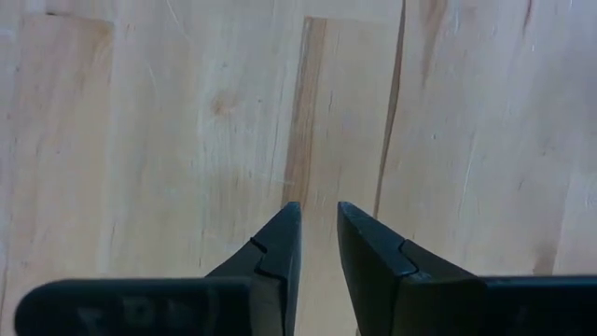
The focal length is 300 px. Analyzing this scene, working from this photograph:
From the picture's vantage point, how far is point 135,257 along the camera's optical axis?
0.146m

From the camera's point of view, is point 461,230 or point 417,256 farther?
point 461,230

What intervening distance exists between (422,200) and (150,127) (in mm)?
131

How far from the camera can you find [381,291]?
0.215ft

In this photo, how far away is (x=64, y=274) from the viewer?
0.147m

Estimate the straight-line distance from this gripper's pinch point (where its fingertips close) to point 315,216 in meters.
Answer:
0.034

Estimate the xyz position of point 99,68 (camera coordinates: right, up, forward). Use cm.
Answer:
(-9.3, 4.6, 14.1)

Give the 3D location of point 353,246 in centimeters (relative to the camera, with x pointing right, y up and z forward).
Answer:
(1.5, -2.2, 8.4)

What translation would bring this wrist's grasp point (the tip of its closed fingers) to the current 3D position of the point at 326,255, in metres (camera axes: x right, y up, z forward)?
(0.004, -0.023, 0.034)

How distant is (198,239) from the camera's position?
14.5 centimetres

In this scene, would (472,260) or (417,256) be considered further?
(472,260)

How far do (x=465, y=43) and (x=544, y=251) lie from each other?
103 millimetres

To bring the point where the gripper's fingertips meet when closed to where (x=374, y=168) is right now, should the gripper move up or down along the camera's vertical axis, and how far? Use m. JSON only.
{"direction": "up", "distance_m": 0.018}

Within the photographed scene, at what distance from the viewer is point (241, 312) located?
3.5cm

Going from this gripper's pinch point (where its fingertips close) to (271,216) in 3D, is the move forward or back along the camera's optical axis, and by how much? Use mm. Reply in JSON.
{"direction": "forward", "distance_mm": 34}

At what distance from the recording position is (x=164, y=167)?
0.143 metres

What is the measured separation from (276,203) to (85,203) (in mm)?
92

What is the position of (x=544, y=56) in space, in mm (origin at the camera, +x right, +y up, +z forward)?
(112, 50, 136)

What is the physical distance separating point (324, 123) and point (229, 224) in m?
0.065

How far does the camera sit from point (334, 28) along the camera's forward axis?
138mm

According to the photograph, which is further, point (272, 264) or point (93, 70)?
point (93, 70)

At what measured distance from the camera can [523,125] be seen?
138 mm

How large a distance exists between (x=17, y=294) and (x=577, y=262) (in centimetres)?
26.9

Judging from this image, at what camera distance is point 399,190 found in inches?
5.55

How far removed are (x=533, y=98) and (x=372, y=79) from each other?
0.241 ft
